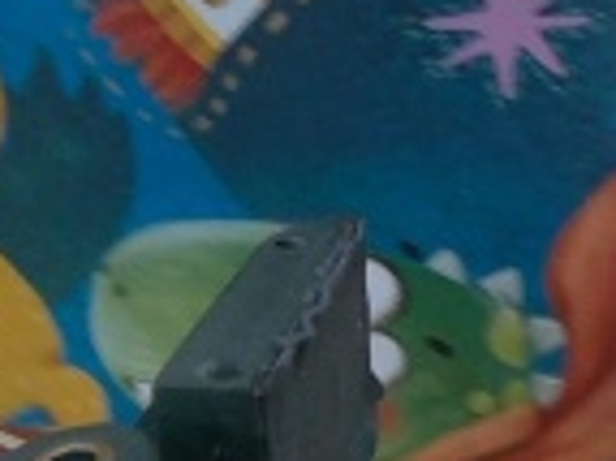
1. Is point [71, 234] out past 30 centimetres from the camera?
No
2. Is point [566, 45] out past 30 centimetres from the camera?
No
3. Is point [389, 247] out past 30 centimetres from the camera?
No
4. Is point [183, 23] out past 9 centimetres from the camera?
Yes
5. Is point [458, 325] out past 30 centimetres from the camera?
No
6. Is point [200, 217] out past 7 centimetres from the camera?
Yes
